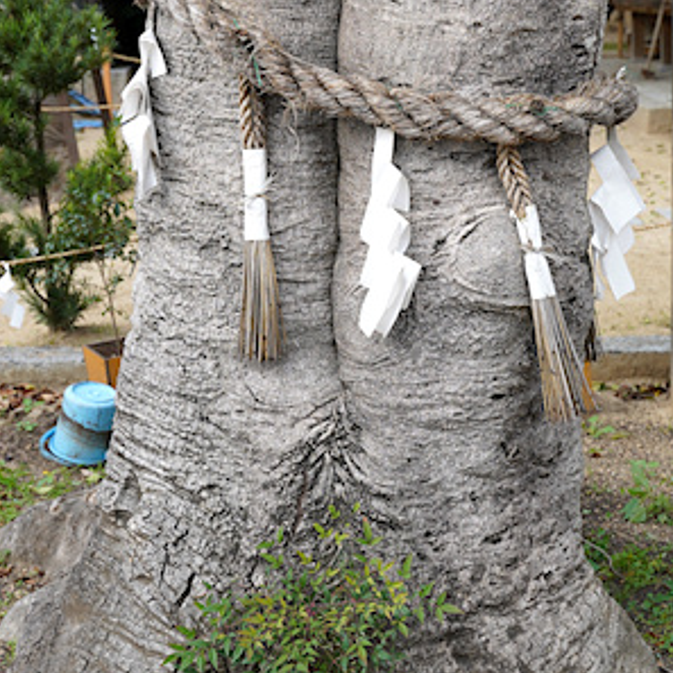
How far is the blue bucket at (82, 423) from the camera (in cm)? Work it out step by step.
Endpoints: (86, 380), (86, 466)
Physical size ≈ 25.3 cm
Size in the image = 466 - 380 = 86 px
Focal length ≈ 1270 px
Depth = focal length * physical size / size in the image = 1270 * 25.3 / 86 = 373.6 cm
